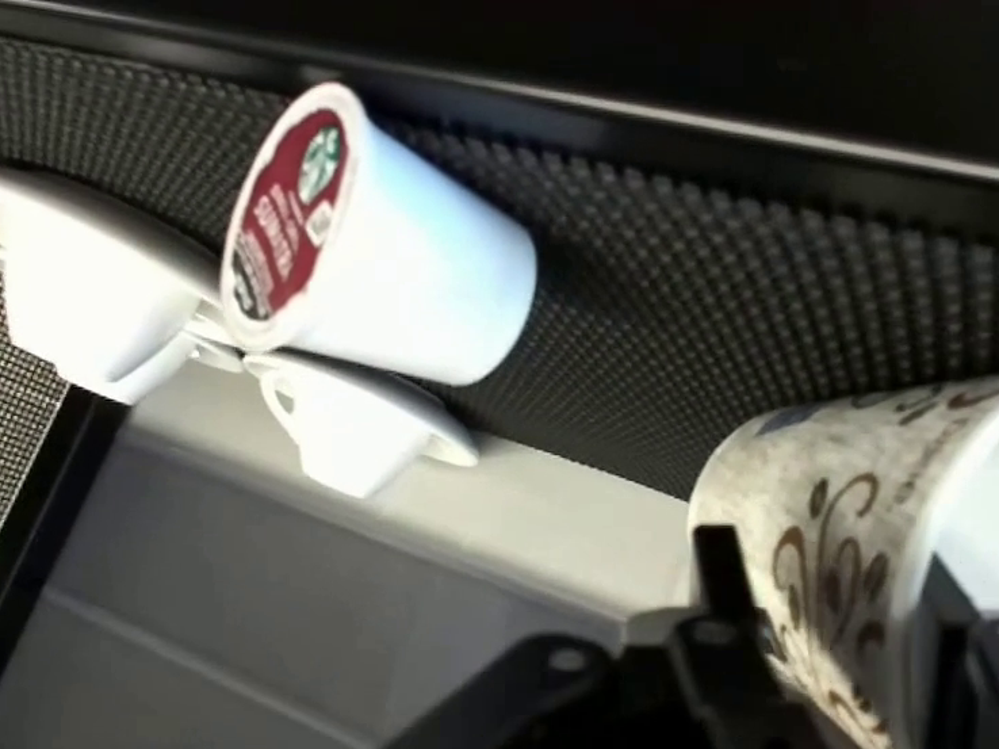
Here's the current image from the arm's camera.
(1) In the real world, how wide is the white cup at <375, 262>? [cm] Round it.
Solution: Approx. 4 centimetres
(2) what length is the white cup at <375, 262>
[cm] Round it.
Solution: Approx. 6 centimetres
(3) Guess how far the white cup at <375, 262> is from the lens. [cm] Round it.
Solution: Approx. 17 centimetres
